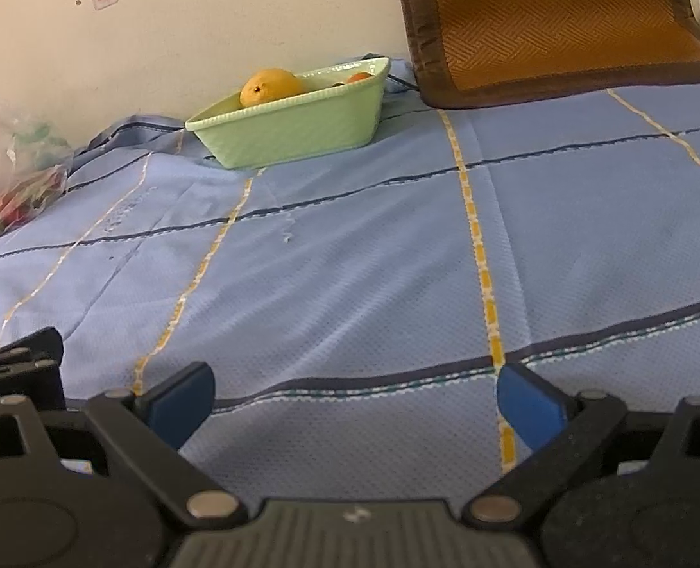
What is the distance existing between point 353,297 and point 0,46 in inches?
25.07

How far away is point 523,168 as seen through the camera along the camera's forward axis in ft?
0.900

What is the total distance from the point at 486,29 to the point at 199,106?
1.157 ft

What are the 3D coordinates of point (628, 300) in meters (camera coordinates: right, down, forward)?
(0.113, 0.008, 0.172)

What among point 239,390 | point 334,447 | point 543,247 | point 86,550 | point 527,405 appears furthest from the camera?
point 543,247

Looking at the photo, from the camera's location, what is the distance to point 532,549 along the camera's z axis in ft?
0.165

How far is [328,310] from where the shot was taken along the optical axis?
213 mm

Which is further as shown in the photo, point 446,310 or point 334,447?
point 446,310

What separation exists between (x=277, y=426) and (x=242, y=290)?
0.302 ft

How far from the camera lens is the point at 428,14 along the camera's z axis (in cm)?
45.6

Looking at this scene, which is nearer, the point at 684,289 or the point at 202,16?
the point at 684,289

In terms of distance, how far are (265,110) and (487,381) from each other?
265mm

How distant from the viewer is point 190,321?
0.230 metres

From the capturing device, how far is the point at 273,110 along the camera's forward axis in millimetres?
341

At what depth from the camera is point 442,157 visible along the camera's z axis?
0.317 metres

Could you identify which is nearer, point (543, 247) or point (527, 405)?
point (527, 405)

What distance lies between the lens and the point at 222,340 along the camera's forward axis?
0.698 ft

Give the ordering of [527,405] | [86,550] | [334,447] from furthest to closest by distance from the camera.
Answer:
[334,447]
[527,405]
[86,550]

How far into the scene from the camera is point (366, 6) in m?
0.469

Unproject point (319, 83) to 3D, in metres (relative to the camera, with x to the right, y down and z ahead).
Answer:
(-0.033, -0.213, 0.478)

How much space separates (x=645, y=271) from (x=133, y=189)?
0.433 meters

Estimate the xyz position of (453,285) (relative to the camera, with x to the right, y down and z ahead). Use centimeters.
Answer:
(4.5, 0.1, 20.6)

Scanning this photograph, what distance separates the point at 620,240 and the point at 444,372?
110 mm
